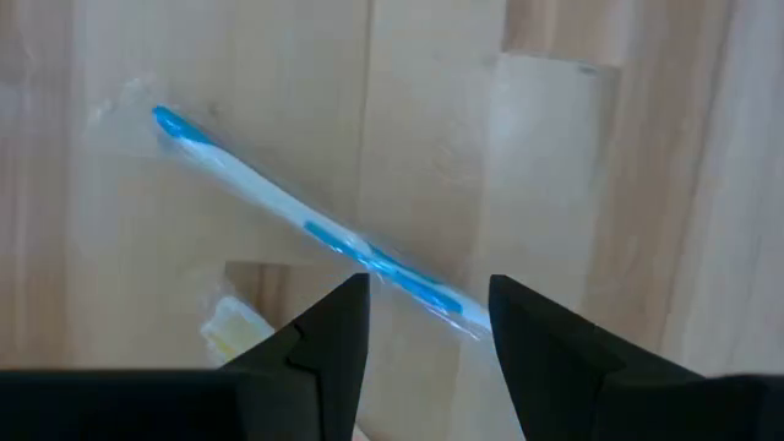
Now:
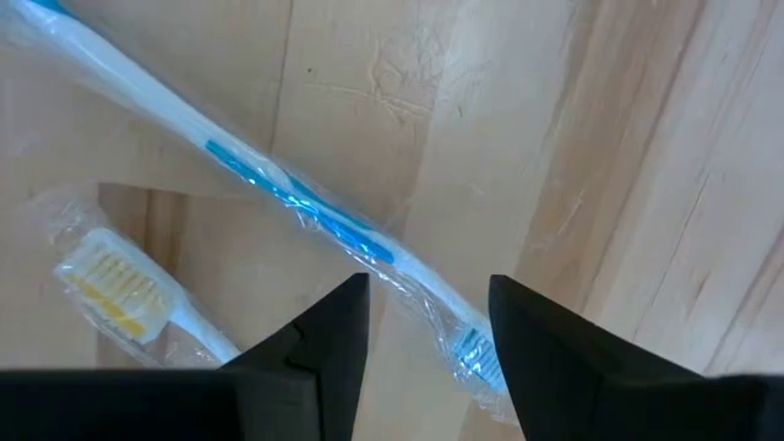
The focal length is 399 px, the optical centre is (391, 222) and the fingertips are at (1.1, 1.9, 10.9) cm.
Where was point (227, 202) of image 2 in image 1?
[320, 269]
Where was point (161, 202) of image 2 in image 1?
[269, 272]
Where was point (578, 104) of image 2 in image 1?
[616, 159]
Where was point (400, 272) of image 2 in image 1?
[469, 321]
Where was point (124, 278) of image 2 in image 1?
[244, 333]
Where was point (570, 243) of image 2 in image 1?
[632, 289]
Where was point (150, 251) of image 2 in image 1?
[262, 311]
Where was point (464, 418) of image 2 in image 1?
out of view
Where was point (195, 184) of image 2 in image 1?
[296, 256]
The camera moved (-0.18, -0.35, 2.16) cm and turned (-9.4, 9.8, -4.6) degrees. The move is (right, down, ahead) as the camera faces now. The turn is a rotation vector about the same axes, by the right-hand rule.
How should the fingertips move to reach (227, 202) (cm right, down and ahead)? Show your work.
In image 1: (320, 269)
Lens distortion: small, but the point shifts too little to triangulate reliably
Depth by eye ≈ 11.7 cm
Right of the camera = (x − centre x) × depth ÷ focal length = (227 − 391) × 11.7 ÷ 399 = -4.8 cm
Down from the camera = (y − centre y) × depth ÷ focal length = (202 − 222) × 11.7 ÷ 399 = -0.6 cm
Offset = (right, down, depth) − fingertips = (-4.8, -0.6, 11.7) − (1.1, 1.9, 10.9) = (-5.9, -2.5, 0.8) cm
Between the fingers? no
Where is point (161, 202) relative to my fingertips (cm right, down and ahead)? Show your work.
In image 1: (269, 272)
Lens distortion: small, but the point shifts too little to triangulate reliably
Depth by eye ≈ 11.4 cm
Right of the camera = (x − centre x) × depth ÷ focal length = (161 − 391) × 11.4 ÷ 399 = -6.6 cm
Down from the camera = (y − centre y) × depth ÷ focal length = (202 − 222) × 11.4 ÷ 399 = -0.6 cm
Offset = (right, down, depth) − fingertips = (-6.6, -0.6, 11.4) − (1.1, 1.9, 10.9) = (-7.7, -2.5, 0.5) cm
Between the fingers? no
